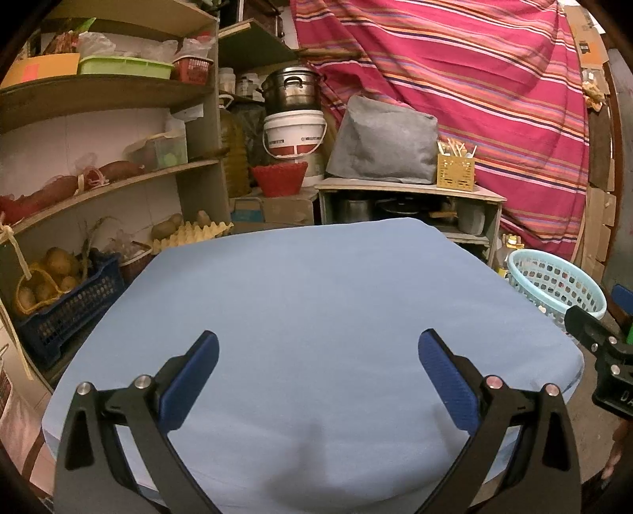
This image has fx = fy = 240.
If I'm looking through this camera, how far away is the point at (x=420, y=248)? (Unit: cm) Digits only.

47.2

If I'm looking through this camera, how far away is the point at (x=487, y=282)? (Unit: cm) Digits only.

33.0

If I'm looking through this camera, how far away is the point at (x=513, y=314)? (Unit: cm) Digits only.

25.2

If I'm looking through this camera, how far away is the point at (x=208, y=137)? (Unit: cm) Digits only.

77.5

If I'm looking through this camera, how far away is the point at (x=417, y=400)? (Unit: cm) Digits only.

18.1

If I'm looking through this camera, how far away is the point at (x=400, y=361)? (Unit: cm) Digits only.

22.6

